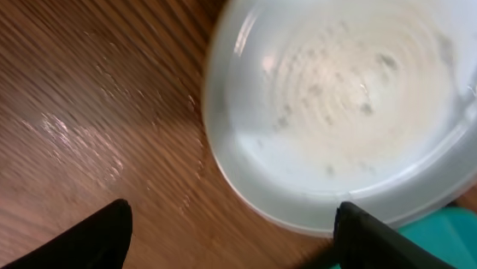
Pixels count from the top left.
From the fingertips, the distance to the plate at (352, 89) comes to 11.3 cm.
